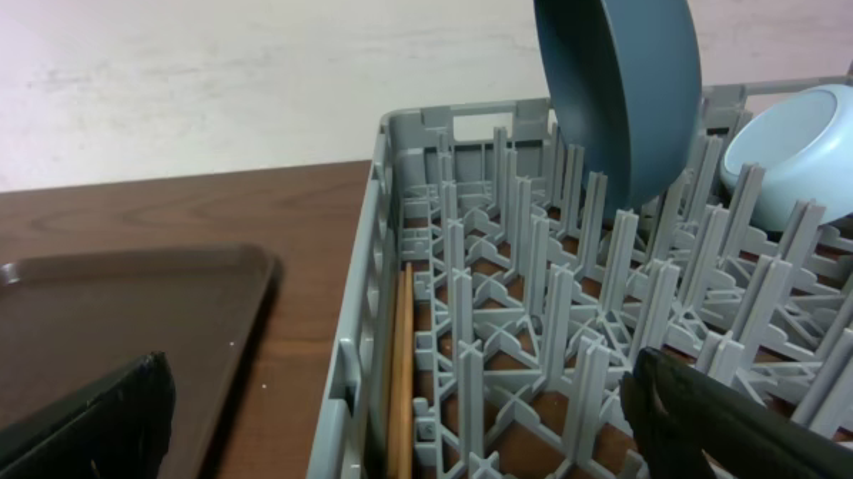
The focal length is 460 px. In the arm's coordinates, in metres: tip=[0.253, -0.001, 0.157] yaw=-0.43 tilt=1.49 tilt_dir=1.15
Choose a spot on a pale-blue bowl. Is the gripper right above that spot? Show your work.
Pale-blue bowl: at (803, 130)
Spot straight below the gripper: below the image
Gap right in the image ≈ 0.291 m
Gap up in the image ≈ 0.258 m
Image right, in the arm's axes = (cos(yaw), sin(yaw)) = (cos(-0.43), sin(-0.43)) = (0.909, -0.417)
Image up, in the arm's axes = (-sin(yaw), cos(yaw)) = (0.417, 0.909)
Move = gap right * image right + gap up * image up = 0.291 * (0.909, -0.417) + 0.258 * (0.417, 0.909) = (0.372, 0.113) m
Target = tip + move = (0.253, -0.001) + (0.372, 0.113) = (0.625, 0.112) m
Distance to move = sqrt(0.372^2 + 0.113^2) = 0.389 m
Lined up (within 0.02 m)? 0.389 >= 0.02, so no
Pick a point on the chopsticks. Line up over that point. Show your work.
Chopsticks: at (400, 381)
Spot straight below the gripper: below the image
Gap right in the image ≈ -0.013 m
Gap up in the image ≈ 0.126 m
Image right, in the arm's axes = (cos(yaw), sin(yaw)) = (cos(-0.43), sin(-0.43)) = (0.909, -0.417)
Image up, in the arm's axes = (-sin(yaw), cos(yaw)) = (0.417, 0.909)
Move = gap right * image right + gap up * image up = -0.013 * (0.909, -0.417) + 0.126 * (0.417, 0.909) = (0.041, 0.120) m
Target = tip + move = (0.253, -0.001) + (0.041, 0.120) = (0.294, 0.119) m
Distance to move = sqrt(0.041^2 + 0.120^2) = 0.127 m
Already lined up (within 0.02 m)? 0.127 >= 0.02, so no
